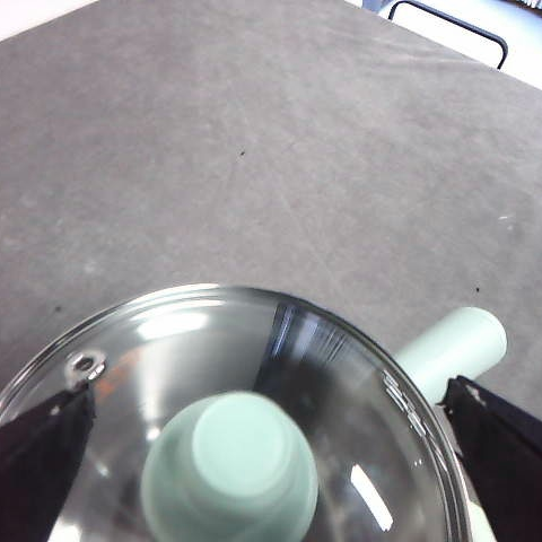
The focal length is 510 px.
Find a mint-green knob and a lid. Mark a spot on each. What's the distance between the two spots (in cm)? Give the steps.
Mint-green knob: at (229, 473), depth ≈ 14.2 cm
Lid: at (162, 356), depth ≈ 19.2 cm
Gap across the image ≈ 3.8 cm
Depth gap = 19.2 − 14.2 = 5.0 cm
Straight-line distance = √(gap across the image² + depth gap²) = √(3.8² + 5.0²) = 6.3 cm
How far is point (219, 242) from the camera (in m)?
0.416
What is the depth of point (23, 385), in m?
0.172
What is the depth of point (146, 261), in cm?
39.2
